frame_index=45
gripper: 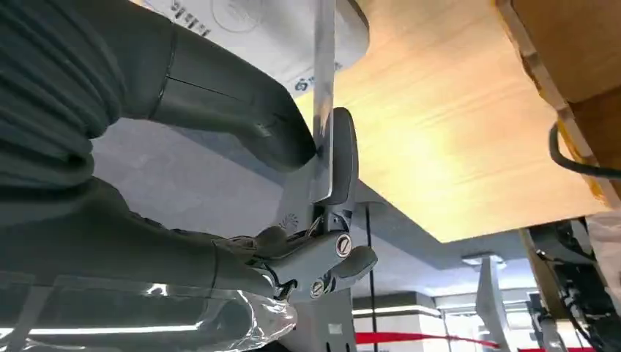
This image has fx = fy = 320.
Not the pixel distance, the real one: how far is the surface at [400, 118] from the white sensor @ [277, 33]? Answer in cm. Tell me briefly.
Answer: Somewhere around 15.1 cm.
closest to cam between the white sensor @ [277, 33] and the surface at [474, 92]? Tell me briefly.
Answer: The white sensor @ [277, 33], I think.
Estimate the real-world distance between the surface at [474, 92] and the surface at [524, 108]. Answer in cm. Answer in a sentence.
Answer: I'd say 5.7 cm.
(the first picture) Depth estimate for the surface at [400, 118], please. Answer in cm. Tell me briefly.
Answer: About 28.8 cm.
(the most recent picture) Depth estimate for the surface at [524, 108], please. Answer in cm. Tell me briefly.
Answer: Maybe 27.7 cm.
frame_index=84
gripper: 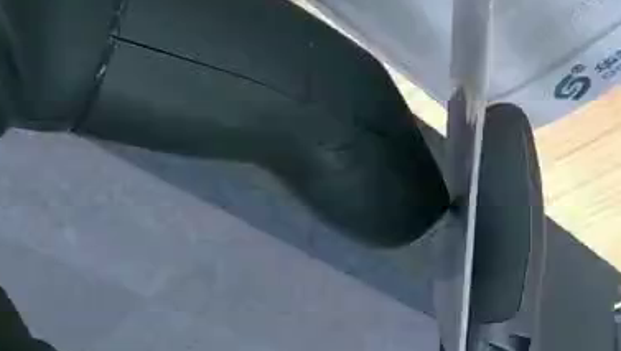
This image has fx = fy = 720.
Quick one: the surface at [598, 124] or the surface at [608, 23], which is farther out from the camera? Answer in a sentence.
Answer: The surface at [598, 124] is the farther one.
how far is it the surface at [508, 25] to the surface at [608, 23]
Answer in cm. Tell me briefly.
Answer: Around 2.2 cm, point to point.
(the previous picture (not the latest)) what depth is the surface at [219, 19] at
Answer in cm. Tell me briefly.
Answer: Roughly 17.2 cm from the viewpoint.
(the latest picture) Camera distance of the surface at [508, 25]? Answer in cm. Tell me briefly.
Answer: Roughly 15.7 cm from the viewpoint.
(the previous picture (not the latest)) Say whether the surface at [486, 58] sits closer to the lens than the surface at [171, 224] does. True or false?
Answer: True
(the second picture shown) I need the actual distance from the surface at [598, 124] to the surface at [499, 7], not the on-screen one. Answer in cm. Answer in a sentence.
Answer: I'd say 7.9 cm.
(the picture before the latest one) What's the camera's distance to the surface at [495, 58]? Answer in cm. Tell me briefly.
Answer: 23.1 cm.
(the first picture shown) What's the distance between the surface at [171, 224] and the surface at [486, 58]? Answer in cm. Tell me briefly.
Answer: Looks like 269.1 cm.
